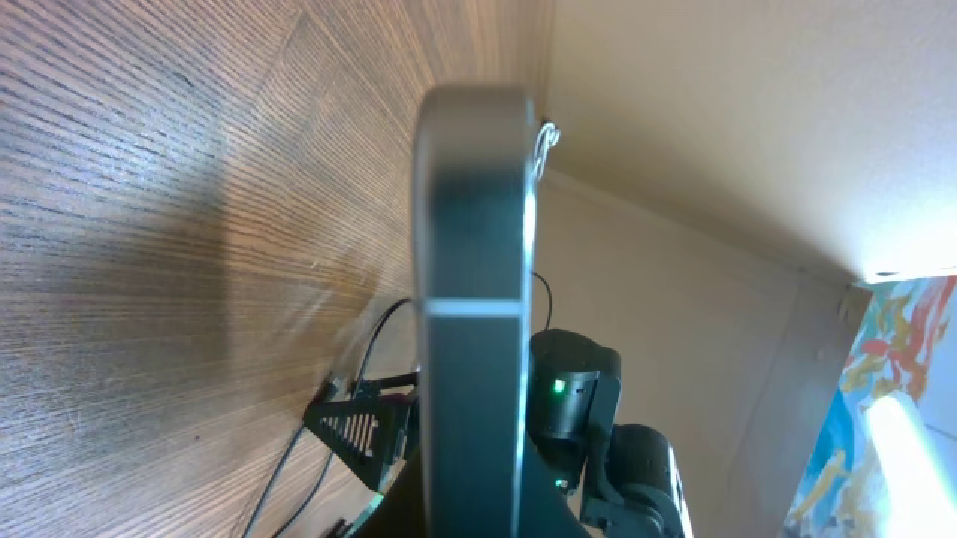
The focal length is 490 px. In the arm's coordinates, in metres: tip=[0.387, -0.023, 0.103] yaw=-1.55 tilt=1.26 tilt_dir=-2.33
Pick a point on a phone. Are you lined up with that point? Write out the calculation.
Phone: pixel (477, 299)
Going straight down, the gripper lands at: (4, 213)
Offset right in the picture ≈ 0.012 m
Offset up in the picture ≈ 0.051 m (measured in the arm's xy plane; from this camera angle, the point appears below the landing spot)
Picture right, in the arm's axes = (cos(yaw), sin(yaw)) = (cos(-1.55), sin(-1.55)) = (0.021, -1.000)
Picture up, in the arm's axes = (-sin(yaw), cos(yaw)) = (1.000, 0.021)
Move = offset right × picture right + offset up × picture up = 0.012 × (0.021, -1.000) + 0.051 × (1.000, 0.021) = (0.051, -0.011) m
Goal = tip + move = (0.387, -0.023) + (0.051, -0.011) = (0.438, -0.034) m
Distance to move = √(0.051² + (-0.011)²) = 0.052 m
Lined up (within 0.02 m)? 0.052 ≥ 0.02, so no
